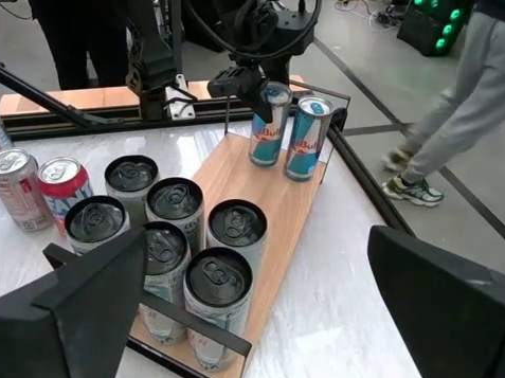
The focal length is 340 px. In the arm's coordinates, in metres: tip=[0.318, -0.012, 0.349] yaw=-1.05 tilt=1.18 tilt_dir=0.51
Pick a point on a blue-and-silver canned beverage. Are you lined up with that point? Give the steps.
Blue-and-silver canned beverage: at (316, 109)
Where the gripper would land, going straight down: below the image
Error right in the image ~ 0.120 m
Error up in the image ~ 0.381 m
Image right, in the arm's axes = (cos(yaw), sin(yaw)) = (cos(-1.05), sin(-1.05)) = (0.498, -0.867)
Image up, in the arm's axes = (-sin(yaw), cos(yaw)) = (0.867, 0.498)
Move = error right * image right + error up * image up = 0.120 * (0.498, -0.867) + 0.381 * (0.867, 0.498) = (0.390, 0.086) m
Target = tip + move = (0.318, -0.012) + (0.390, 0.086) = (0.708, 0.074) m
Length of the move = sqrt(0.390**2 + 0.086**2) = 0.399 m
Lined up (within 0.02 m)? 0.399 >= 0.02, so no
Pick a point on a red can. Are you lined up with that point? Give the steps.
Red can: at (66, 190)
Where the gripper would land, going straight down: below the image
Error right in the image ~ -0.218 m
Error up in the image ~ 0.257 m
Image right, in the arm's axes = (cos(yaw), sin(yaw)) = (cos(-1.05), sin(-1.05)) = (0.498, -0.867)
Image up, in the arm's axes = (-sin(yaw), cos(yaw)) = (0.867, 0.498)
Move = error right * image right + error up * image up = -0.218 * (0.498, -0.867) + 0.257 * (0.867, 0.498) = (0.114, 0.317) m
Target = tip + move = (0.318, -0.012) + (0.114, 0.317) = (0.432, 0.305) m
Length of the move = sqrt(0.114**2 + 0.317**2) = 0.337 m
Lined up (within 0.02 m)? 0.337 >= 0.02, so no
